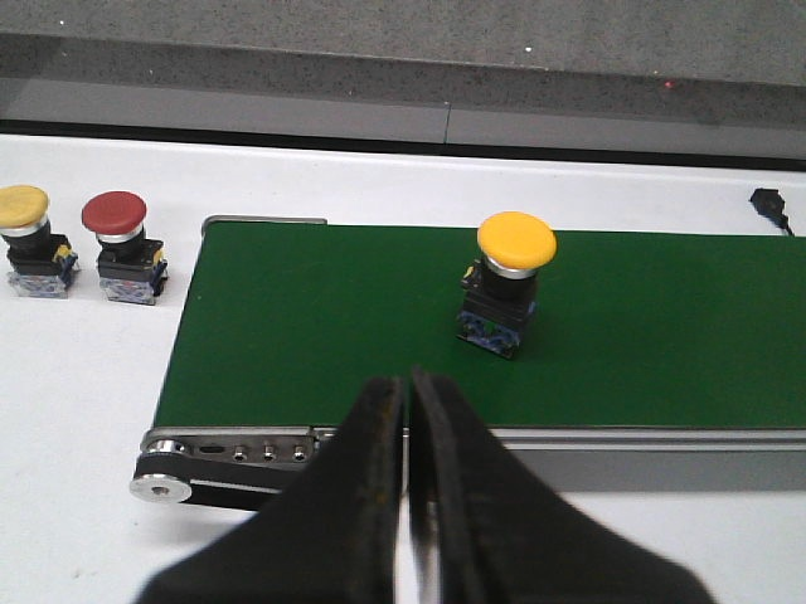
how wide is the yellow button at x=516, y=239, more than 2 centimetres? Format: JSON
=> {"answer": true}
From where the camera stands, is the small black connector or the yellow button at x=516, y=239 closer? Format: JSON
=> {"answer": "yellow button"}
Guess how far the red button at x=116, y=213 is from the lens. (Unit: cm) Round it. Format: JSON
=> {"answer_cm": 39}
